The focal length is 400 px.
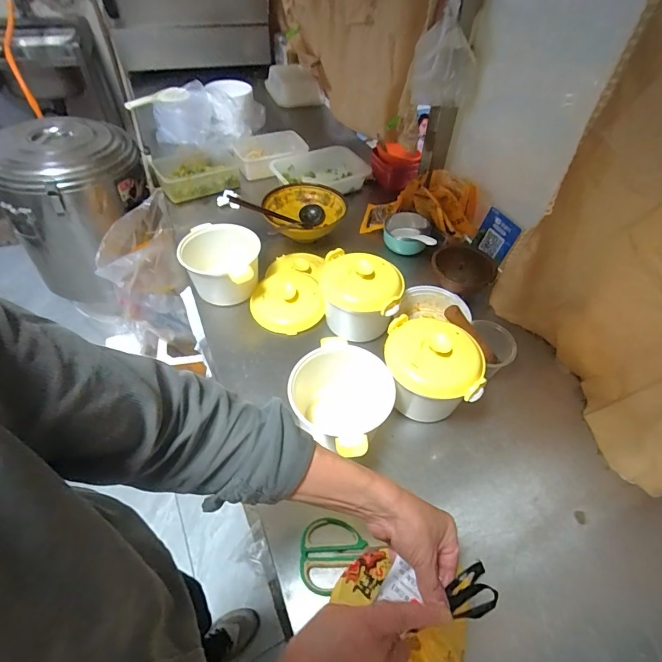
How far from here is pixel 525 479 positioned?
2.235 feet

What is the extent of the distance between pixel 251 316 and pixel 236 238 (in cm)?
17.9

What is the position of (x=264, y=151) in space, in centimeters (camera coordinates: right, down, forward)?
(-21.9, -60.0, 133.2)

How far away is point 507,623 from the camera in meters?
0.55

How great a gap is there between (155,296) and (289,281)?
1.956 ft

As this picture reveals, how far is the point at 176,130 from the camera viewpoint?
159.9 centimetres

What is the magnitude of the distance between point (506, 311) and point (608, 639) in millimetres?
609

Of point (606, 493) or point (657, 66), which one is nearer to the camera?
point (657, 66)

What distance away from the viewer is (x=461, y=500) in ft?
2.17

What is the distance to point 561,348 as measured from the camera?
85.4 centimetres

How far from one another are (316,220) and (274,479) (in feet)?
2.91

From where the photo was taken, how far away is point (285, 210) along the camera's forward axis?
3.800 ft

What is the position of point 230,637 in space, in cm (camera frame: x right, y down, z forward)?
(-27.3, 83.2, 110.7)

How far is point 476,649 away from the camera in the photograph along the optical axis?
532mm

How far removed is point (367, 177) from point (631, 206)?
85.4 cm

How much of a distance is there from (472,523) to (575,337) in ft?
1.49

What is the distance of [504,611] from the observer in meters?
0.56

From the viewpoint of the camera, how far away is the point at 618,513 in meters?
0.65

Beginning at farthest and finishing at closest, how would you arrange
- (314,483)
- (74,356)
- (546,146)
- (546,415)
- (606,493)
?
(546,146), (546,415), (606,493), (314,483), (74,356)

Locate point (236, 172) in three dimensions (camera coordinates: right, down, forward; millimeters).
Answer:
(-301, -506, 1279)

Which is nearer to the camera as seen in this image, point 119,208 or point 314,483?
point 314,483

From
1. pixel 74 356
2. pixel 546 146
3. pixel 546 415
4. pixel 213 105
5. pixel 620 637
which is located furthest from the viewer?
pixel 213 105

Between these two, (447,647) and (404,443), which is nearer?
(447,647)
